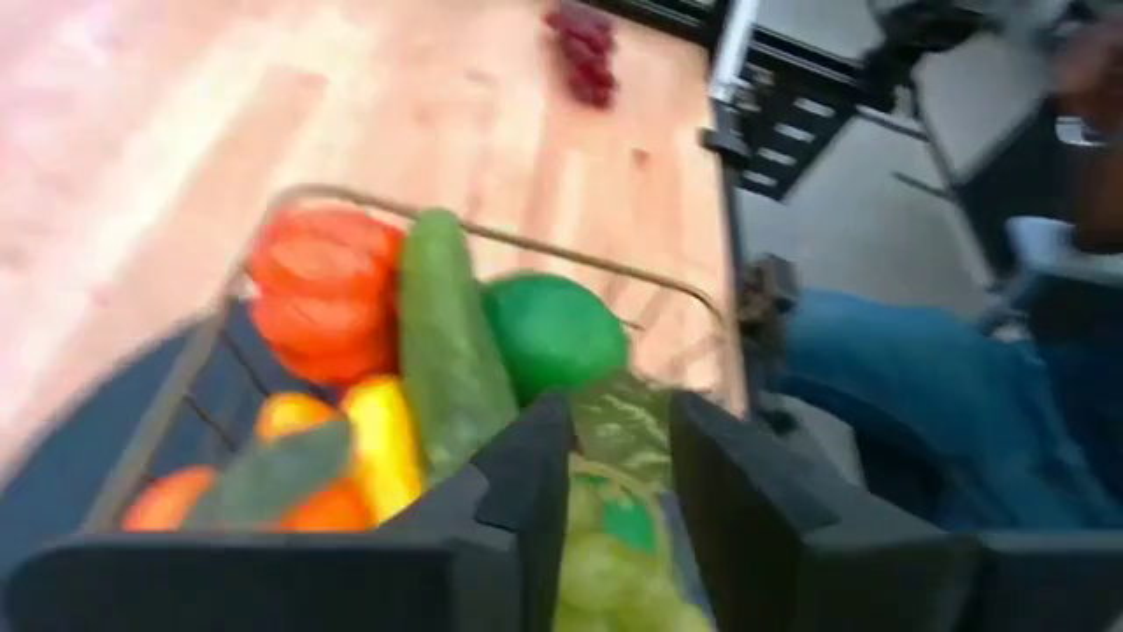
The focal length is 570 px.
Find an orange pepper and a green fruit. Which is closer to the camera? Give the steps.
Orange pepper: pixel (320, 280), depth ≈ 21.7 cm
Green fruit: pixel (553, 330), depth ≈ 24.9 cm
Compare the depths: 21.7 < 24.9
Closer: orange pepper
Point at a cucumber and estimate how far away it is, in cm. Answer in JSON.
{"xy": [444, 334], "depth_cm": 21.4}
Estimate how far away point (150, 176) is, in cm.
38.2
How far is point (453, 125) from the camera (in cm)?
50.0
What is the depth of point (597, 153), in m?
0.54
